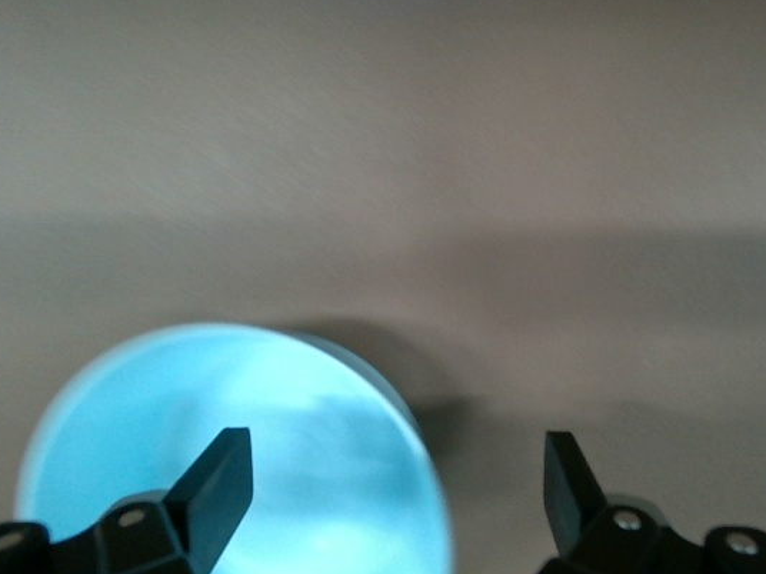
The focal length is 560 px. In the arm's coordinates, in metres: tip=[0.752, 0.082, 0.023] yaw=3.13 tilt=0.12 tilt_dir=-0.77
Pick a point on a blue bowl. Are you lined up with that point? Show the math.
Blue bowl: pixel (347, 511)
Where the gripper would land: (405, 440)
Error right in the image ≈ -0.022 m
Error up in the image ≈ -0.030 m
Image right, in the arm's axes = (cos(yaw), sin(yaw)) = (cos(3.13), sin(3.13)) = (-1.000, 0.012)
Image up, in the arm's axes = (-sin(yaw), cos(yaw)) = (-0.012, -1.000)
Move = error right * image right + error up * image up = -0.022 * (-1.000, 0.012) + (-0.030) * (-0.012, -1.000) = (0.022, 0.030) m
Goal = tip + move = (0.752, 0.082) + (0.022, 0.030) = (0.774, 0.112) m
Length of the move = sqrt(0.022^2 + 0.030^2) = 0.037 m
Lined up (within 0.02 m)? 0.037 >= 0.02, so no
